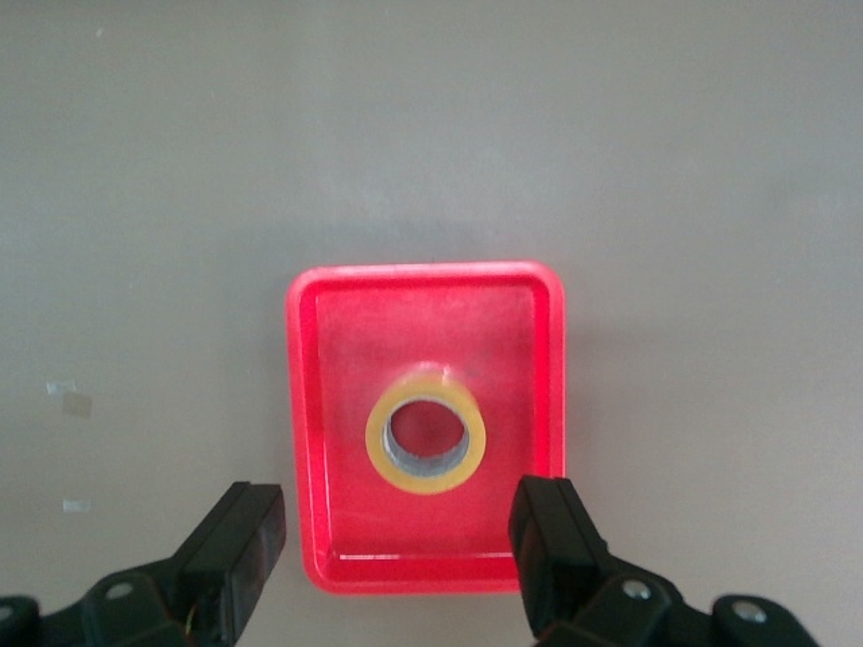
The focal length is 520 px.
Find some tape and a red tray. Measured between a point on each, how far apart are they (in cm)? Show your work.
Tape: pixel (418, 475), depth ≈ 50.0 cm
Red tray: pixel (478, 326), depth ≈ 52.4 cm
Difference across the image ≈ 15.4 cm
Depth difference = 52.4 - 50.0 = 2.4 cm
Straight-line distance = sqrt(difference across the image^2 + depth difference^2) = sqrt(15.4^2 + 2.4^2) = 15.6 cm
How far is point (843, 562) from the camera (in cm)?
54.3
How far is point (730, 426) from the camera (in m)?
0.53
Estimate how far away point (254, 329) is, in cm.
53.2
